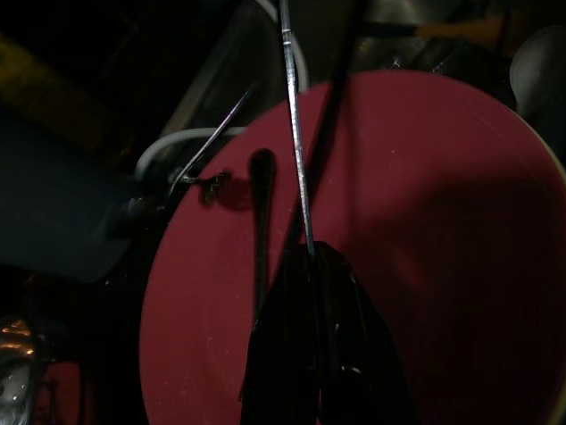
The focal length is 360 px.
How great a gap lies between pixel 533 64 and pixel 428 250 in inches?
14.36

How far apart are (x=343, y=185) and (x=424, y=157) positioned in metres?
0.04

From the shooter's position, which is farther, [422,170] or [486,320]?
[422,170]

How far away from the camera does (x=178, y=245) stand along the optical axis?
228 mm

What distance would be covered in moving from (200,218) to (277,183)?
2.17 inches

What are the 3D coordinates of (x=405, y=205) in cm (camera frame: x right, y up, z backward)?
(5.7, 0.3, -16.5)

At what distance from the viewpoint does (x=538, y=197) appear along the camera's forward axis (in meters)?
0.12

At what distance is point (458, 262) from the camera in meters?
0.14

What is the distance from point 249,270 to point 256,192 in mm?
48

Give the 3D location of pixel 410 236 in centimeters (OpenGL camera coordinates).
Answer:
(5.7, -1.1, -15.9)

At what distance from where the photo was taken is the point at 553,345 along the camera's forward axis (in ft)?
0.32

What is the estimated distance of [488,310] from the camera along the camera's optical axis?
12.2 cm

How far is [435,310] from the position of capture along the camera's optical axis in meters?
0.14

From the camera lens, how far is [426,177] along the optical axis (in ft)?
0.52

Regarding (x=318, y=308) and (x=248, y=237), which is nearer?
(x=318, y=308)

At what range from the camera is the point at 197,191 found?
23.8cm

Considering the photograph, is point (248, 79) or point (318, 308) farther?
point (248, 79)
